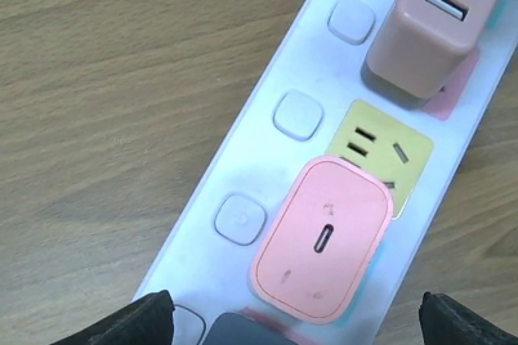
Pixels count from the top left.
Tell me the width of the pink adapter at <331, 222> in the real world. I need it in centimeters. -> I'd estimate 2.6 cm.
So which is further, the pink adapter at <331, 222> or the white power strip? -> Looks like the white power strip.
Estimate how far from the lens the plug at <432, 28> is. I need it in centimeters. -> About 13.9 cm.
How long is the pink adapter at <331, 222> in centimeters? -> Maybe 4.2 cm.
